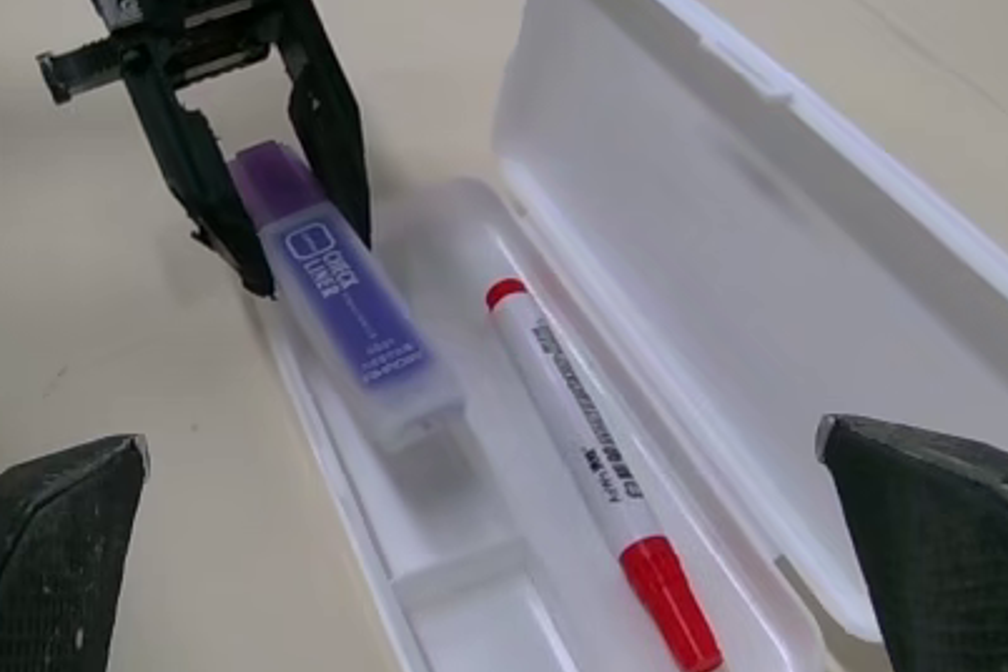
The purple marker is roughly 2.6 cm across.
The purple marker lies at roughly 25.4 cm from the camera.
